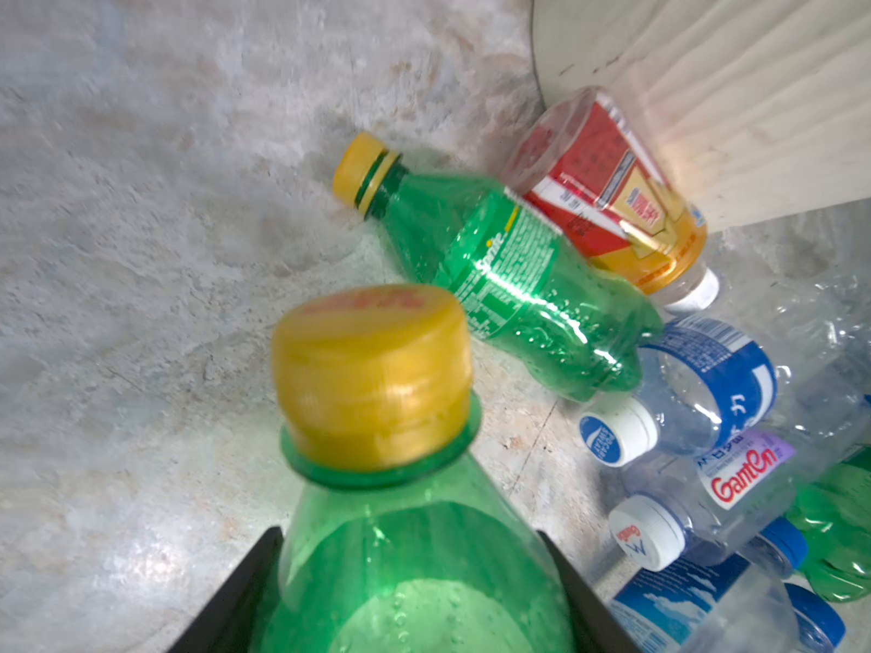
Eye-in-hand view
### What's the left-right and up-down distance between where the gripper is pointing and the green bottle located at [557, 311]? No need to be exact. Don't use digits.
right: seven centimetres, up: three centimetres

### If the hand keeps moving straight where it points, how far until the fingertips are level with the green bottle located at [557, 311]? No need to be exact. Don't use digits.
eight centimetres

